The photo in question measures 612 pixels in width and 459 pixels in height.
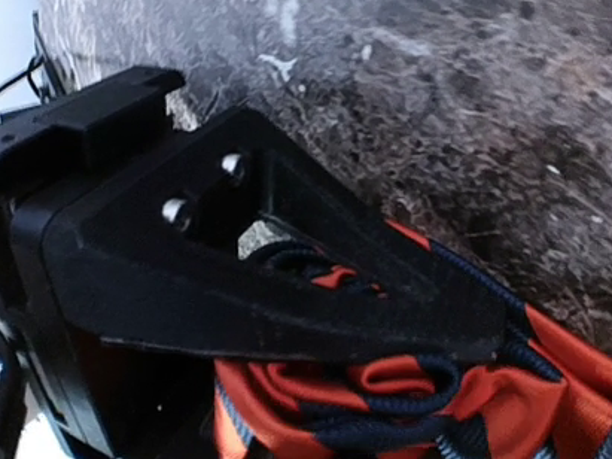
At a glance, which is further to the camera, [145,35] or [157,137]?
[145,35]

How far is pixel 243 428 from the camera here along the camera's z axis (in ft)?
0.269

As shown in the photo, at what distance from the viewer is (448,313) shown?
0.087 m

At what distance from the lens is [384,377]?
0.085 metres

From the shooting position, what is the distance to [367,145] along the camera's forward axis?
4.74 inches

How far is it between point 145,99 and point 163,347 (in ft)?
0.182

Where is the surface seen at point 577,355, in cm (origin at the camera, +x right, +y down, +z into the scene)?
(4.9, 2.4, 8.3)

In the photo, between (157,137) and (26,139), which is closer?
(26,139)

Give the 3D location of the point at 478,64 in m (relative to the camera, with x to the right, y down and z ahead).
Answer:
(0.032, -0.030, 0.087)

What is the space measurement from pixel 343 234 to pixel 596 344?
2.18 inches

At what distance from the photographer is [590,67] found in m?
0.070

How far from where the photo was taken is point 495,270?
9.9 cm

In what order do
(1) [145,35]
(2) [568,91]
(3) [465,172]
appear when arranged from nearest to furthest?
1. (2) [568,91]
2. (3) [465,172]
3. (1) [145,35]

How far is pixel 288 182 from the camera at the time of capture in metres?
0.111

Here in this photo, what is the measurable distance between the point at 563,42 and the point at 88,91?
9.8cm

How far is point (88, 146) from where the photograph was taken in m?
0.093

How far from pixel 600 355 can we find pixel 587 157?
0.036m

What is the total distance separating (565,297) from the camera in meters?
0.087

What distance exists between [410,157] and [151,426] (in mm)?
91

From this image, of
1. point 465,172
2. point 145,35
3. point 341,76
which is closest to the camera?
point 465,172

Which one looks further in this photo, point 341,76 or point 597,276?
point 341,76

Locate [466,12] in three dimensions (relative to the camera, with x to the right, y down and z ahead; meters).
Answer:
(0.030, -0.040, 0.085)

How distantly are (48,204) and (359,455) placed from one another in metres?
0.068
